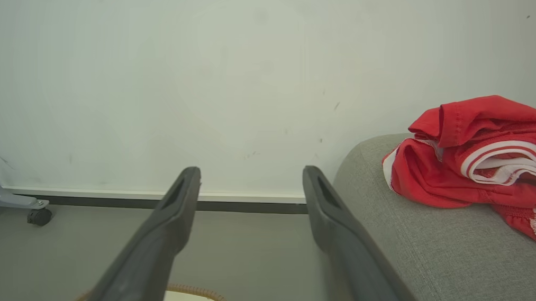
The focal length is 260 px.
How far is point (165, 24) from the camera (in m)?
0.57
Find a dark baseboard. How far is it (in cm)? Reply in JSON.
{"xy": [56, 200], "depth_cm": 86.1}
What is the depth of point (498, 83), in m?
0.55
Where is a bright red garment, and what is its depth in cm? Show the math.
Location: (496, 154)
Endpoints: (490, 203), (523, 105)
Apparent size = √((523 − 490)² + (203 − 105)²) = 103 px
Physical size ≈ 11.4 cm
Distance from the camera = focal length × physical size ÷ apparent size = 260 × 11.4 ÷ 103 = 28.8 cm
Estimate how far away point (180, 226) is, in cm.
8.5
